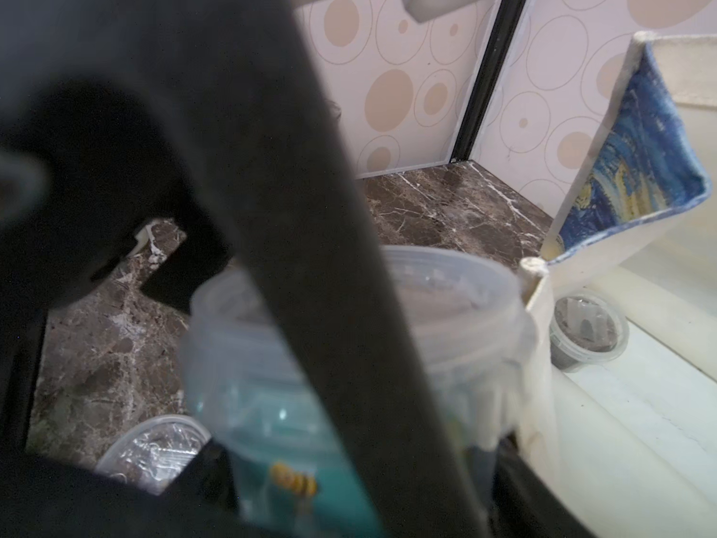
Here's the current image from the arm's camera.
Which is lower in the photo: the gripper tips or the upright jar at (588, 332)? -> the gripper tips
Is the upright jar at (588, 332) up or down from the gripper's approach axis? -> down
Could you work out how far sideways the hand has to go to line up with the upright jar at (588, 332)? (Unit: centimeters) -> 22.3 right
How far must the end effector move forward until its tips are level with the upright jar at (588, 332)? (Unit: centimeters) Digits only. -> 18.1
